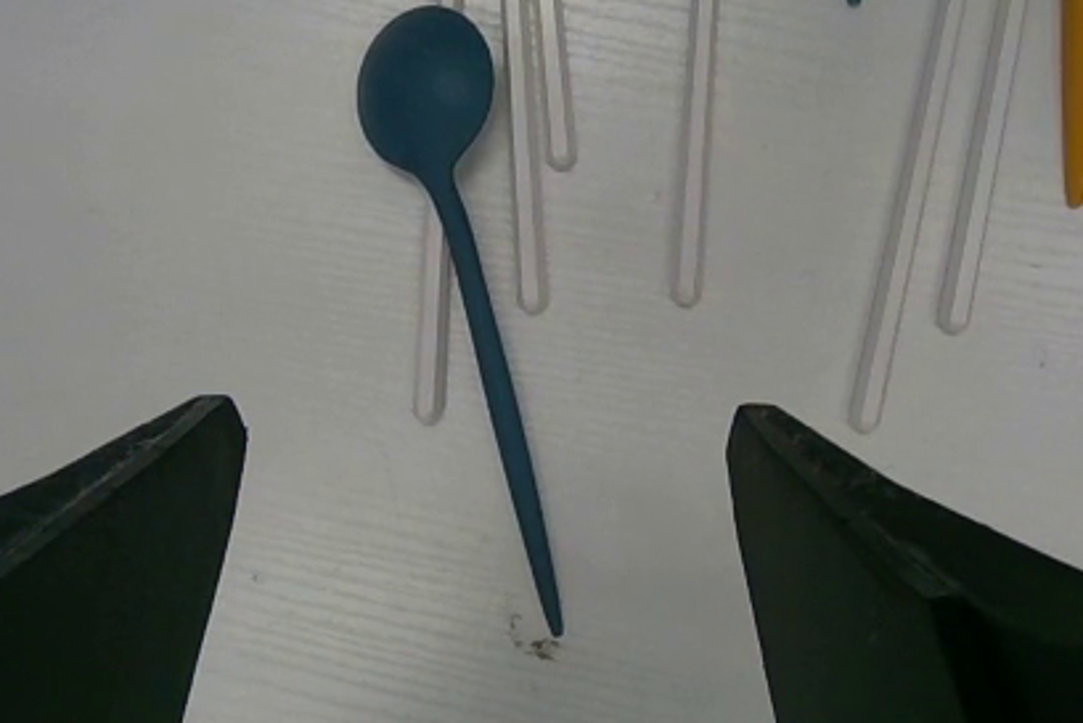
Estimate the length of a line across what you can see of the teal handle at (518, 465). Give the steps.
Real span ≈ 12.9 cm
Endpoints: (444, 181), (562, 635)
Span in pixels = sqrt((562 - 444)^2 + (635 - 181)^2) = 469 px
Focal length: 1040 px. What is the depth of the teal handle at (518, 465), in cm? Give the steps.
Distance = focal length * real span / span in pixels = 1040 * 12.9 / 469 = 28.6 cm
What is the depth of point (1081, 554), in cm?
27.7
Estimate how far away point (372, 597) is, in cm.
29.3
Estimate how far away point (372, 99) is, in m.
0.272
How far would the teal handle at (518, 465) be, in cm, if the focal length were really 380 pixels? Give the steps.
Distance = focal length * real span / span in pixels = 380 * 12.9 / 469 = 10.5 cm
